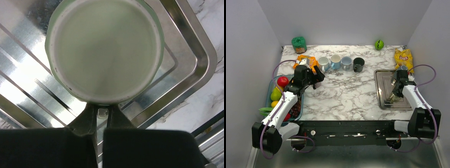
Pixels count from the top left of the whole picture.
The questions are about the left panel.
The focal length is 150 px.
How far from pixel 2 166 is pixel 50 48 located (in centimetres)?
8.2

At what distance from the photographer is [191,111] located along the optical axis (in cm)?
22.9

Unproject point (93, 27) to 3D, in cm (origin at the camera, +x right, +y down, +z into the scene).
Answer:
(-1.2, -3.7, 9.9)

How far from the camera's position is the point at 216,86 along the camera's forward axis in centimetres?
21.7

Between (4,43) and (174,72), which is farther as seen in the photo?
(174,72)

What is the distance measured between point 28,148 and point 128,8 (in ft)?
0.30

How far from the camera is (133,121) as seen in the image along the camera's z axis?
0.22 meters

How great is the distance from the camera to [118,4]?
0.09 metres

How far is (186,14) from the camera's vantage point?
0.17 meters

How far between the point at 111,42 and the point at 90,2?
27 mm

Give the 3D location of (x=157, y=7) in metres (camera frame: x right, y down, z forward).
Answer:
(0.052, -0.088, 0.171)

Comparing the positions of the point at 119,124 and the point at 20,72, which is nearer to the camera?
the point at 119,124

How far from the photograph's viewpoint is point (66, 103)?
0.20 metres

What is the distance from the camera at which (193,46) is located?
0.19m

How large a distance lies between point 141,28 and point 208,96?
182 millimetres

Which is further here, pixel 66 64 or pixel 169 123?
pixel 169 123

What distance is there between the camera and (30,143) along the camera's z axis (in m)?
0.03
